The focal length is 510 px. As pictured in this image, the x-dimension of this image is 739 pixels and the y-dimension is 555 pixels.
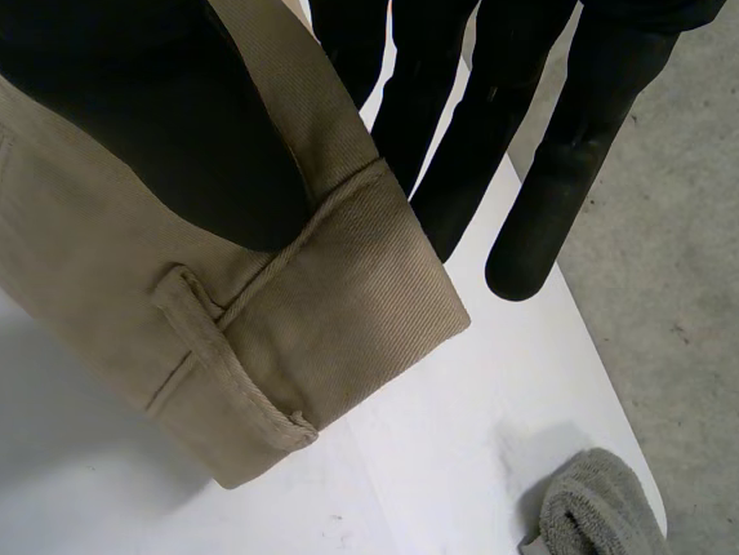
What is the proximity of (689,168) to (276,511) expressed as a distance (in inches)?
25.71

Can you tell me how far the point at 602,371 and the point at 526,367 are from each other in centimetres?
26.6

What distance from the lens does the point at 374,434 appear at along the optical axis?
0.311 meters

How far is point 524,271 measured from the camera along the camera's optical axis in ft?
0.400

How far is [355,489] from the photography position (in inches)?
11.10

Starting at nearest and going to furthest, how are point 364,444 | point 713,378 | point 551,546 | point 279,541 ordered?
point 279,541 < point 364,444 < point 551,546 < point 713,378

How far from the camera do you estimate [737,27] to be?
0.602 m

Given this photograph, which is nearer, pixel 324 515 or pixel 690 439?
pixel 324 515

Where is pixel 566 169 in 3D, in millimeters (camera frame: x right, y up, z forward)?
(46, 25, 119)

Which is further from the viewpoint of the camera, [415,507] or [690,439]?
[690,439]

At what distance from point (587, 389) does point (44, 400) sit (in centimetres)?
60.4

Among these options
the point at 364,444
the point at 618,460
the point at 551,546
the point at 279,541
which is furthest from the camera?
the point at 618,460

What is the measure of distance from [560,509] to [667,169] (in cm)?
49.0

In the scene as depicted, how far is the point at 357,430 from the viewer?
0.989 feet

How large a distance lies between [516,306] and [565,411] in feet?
0.405

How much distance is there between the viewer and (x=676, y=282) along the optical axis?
0.668 metres

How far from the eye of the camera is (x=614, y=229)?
2.305ft

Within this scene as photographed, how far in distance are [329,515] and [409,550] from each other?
0.066 meters

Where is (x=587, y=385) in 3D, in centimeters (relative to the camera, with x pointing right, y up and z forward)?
(27.4, -13.6, 64.1)

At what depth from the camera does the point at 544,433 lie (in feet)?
1.595

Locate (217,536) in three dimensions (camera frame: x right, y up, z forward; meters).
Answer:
(-0.065, -0.110, 0.213)

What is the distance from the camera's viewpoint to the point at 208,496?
8.54 inches

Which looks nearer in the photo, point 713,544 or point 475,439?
point 475,439
